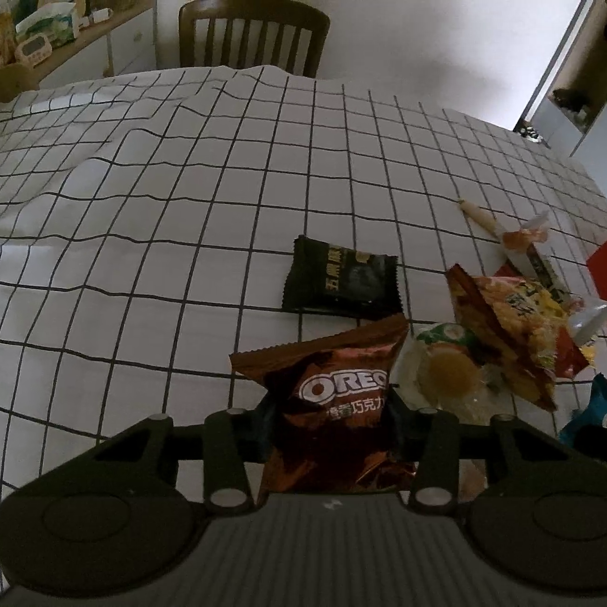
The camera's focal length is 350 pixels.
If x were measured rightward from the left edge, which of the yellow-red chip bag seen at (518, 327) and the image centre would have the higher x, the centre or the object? the object
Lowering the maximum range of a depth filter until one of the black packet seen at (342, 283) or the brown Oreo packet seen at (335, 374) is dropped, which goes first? the black packet
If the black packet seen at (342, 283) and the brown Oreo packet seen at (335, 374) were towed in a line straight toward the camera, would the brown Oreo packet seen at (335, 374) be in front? yes
